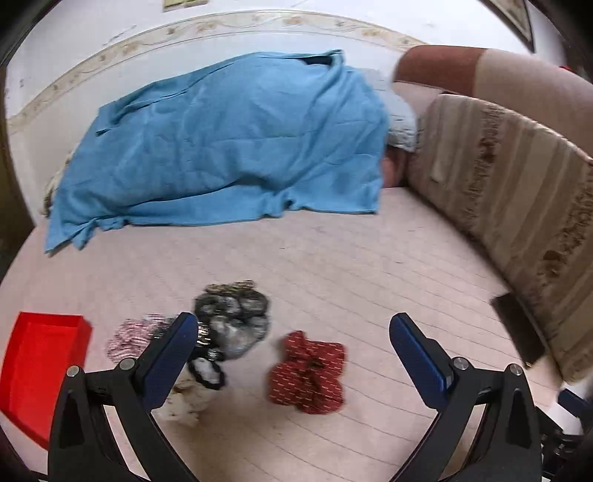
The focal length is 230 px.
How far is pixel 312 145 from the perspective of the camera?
0.492 meters

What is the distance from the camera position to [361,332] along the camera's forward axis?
0.279m

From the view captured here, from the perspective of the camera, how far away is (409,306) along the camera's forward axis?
0.306m

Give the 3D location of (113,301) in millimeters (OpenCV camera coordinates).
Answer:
(-305, 90, 286)

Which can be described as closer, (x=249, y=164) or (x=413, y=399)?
(x=413, y=399)

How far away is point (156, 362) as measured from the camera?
2.59 inches

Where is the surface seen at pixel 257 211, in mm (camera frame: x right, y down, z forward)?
(-81, -82, 491)

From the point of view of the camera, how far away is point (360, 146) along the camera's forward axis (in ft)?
1.677

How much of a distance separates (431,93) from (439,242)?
482mm

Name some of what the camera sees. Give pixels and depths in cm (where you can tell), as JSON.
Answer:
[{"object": "red dotted scrunchie", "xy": [308, 373], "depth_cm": 21.4}, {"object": "blue cloth", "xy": [222, 148], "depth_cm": 44.0}, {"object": "red tray", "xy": [37, 367]}, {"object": "grey-black scrunchie", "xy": [234, 319], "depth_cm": 24.2}]

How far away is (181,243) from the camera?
0.408 meters

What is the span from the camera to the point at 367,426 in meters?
0.180

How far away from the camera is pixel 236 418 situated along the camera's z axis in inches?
7.43

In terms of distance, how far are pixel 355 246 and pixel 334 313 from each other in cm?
15.6

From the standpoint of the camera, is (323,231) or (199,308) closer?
(199,308)

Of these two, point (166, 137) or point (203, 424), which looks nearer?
point (203, 424)

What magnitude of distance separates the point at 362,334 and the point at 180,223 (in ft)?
1.385

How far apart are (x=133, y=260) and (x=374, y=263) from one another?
0.453 meters
